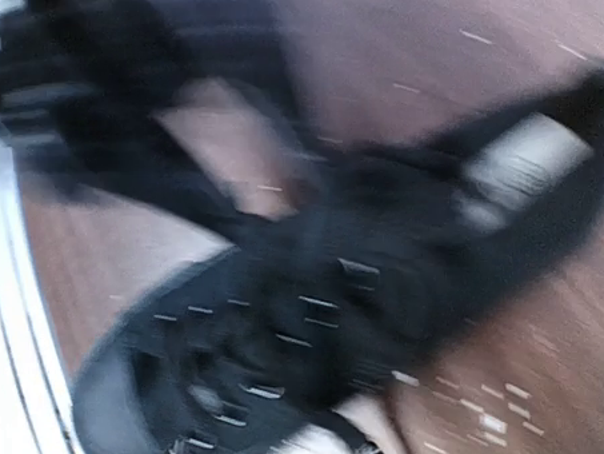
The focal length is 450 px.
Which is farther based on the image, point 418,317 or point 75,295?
point 75,295

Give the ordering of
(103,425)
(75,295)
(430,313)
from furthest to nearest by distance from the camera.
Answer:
1. (75,295)
2. (103,425)
3. (430,313)

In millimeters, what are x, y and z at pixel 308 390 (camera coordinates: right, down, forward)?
(3, 53, 142)

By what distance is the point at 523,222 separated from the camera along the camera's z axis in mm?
128

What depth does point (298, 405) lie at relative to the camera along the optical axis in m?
0.143

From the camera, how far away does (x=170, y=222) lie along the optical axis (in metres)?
0.230

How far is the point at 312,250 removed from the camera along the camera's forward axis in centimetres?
14.2

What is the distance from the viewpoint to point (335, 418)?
0.486 feet

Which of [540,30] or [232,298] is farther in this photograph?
[540,30]

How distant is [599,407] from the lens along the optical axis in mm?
141

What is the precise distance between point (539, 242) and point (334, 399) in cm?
8.3

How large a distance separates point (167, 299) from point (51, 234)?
0.462 feet

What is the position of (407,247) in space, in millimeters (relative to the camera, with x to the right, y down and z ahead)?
(31, 6, 132)

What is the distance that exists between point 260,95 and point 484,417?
0.142m

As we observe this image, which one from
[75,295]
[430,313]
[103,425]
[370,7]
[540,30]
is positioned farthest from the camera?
[75,295]

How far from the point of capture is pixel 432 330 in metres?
0.136

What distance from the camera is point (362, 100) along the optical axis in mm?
209

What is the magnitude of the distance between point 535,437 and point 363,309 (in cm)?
9.2

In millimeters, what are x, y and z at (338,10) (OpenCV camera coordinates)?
(21, -118, 228)

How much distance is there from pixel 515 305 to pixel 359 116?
0.109 meters

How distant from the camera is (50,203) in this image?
10.69 inches

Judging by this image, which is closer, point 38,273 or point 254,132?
point 254,132

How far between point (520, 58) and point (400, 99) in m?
0.063
